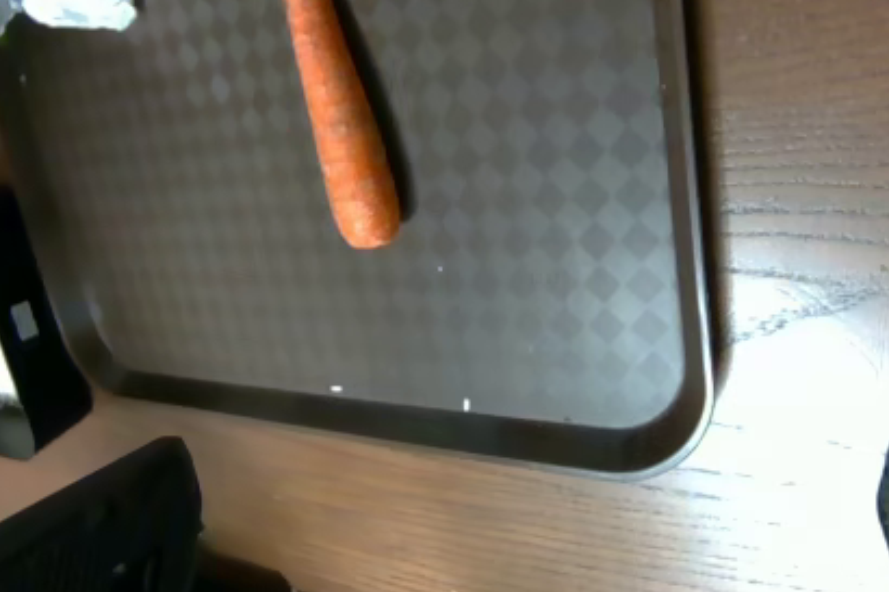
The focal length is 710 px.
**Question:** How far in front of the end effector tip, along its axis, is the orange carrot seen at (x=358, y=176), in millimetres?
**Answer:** approx. 207 mm

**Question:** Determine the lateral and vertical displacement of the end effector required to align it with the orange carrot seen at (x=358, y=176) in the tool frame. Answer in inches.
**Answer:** 2.8 in left, 1.1 in down

